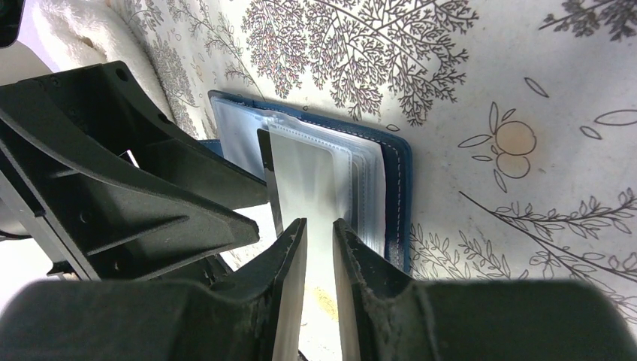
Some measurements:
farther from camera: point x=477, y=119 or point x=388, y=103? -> point x=388, y=103
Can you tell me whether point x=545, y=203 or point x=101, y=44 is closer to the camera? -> point x=545, y=203
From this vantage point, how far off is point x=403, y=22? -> 9.7 centimetres
